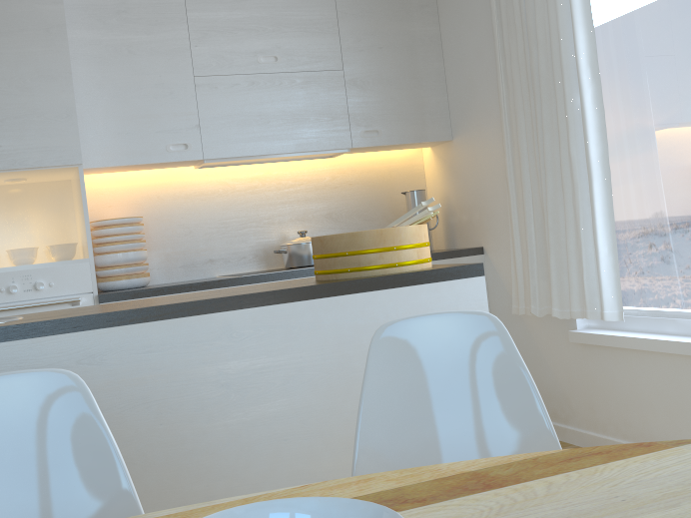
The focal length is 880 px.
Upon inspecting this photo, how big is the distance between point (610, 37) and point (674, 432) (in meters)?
1.63

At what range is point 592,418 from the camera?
3983 millimetres

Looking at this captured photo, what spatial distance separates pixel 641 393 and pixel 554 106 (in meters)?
1.27

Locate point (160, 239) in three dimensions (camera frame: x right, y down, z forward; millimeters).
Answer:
(-988, -107, 4697)

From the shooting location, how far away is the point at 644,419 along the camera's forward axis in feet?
12.0

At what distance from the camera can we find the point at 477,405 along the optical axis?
1.73 m

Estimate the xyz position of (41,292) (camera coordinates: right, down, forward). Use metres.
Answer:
(-1.36, 0.15, 3.94)

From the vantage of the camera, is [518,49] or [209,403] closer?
[209,403]

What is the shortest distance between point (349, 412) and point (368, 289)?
1.16ft

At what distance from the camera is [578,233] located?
3729 millimetres

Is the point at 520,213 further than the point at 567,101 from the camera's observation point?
Yes

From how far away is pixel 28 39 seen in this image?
12.9 ft

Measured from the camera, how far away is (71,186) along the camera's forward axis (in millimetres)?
4532

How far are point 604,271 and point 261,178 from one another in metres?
2.05

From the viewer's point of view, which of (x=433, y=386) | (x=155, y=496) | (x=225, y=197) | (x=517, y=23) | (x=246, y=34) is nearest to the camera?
(x=433, y=386)

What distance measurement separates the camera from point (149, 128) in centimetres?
431

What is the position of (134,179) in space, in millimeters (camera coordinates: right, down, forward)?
(-1117, -423, 4654)

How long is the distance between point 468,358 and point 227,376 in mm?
859

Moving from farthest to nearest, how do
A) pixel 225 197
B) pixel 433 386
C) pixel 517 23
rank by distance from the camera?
pixel 225 197, pixel 517 23, pixel 433 386

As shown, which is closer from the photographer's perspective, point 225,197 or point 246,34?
point 246,34

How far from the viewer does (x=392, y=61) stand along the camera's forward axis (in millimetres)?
4773

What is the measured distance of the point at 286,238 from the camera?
494 centimetres

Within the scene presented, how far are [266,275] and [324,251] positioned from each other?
160cm
